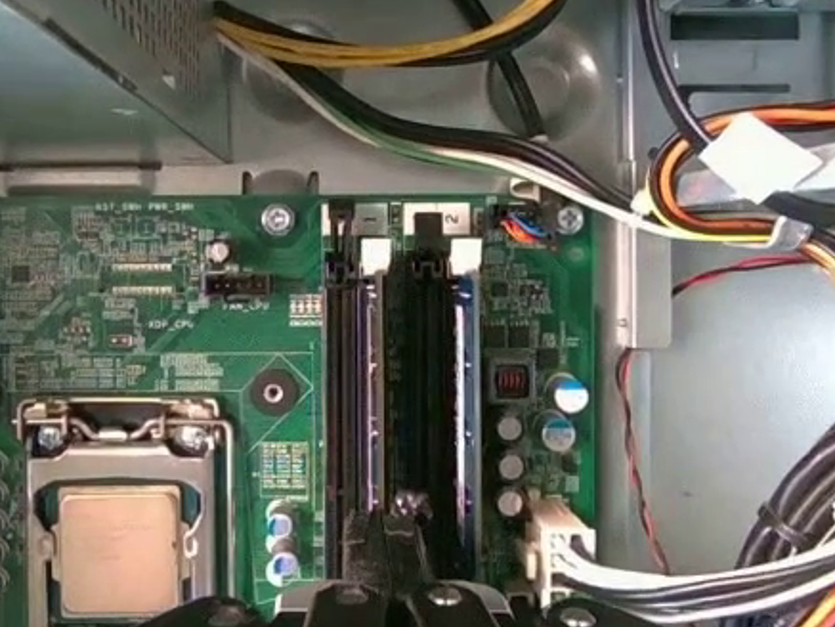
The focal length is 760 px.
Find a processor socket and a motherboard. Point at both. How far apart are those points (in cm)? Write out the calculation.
Processor socket: at (117, 566), depth ≈ 18.3 cm
Motherboard: at (27, 423), depth ≈ 18.6 cm
Offset in the image plane ≈ 4.1 cm
Depth offset = 18.6 - 18.3 = 0.3 cm
Total distance = √(offset in the image plane² + depth offset²) = √(4.1² + 0.3²) = 4.1 cm
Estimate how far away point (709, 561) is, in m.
0.20
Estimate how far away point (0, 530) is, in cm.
18.5
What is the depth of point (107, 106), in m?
0.12
